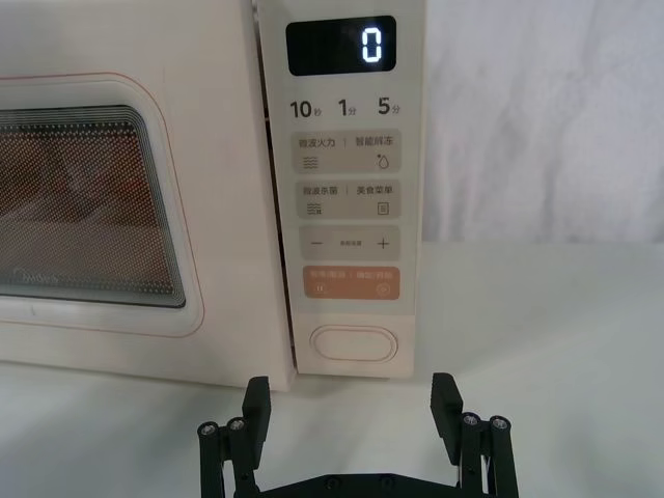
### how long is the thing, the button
Approx. 5.7 centimetres

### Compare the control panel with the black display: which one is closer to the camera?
The black display

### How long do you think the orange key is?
Approx. 5.9 centimetres

